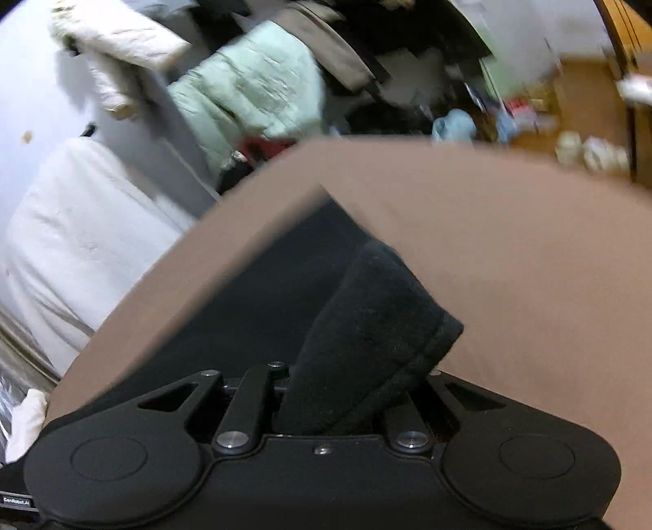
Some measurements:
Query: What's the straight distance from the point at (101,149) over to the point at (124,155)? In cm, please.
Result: Roughly 9.9 centimeters.
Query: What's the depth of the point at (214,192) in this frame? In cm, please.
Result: Roughly 109.3 centimeters.
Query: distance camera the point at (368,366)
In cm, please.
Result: Roughly 7.2 centimeters.
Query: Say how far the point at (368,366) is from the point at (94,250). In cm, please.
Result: Roughly 102.0 centimeters.
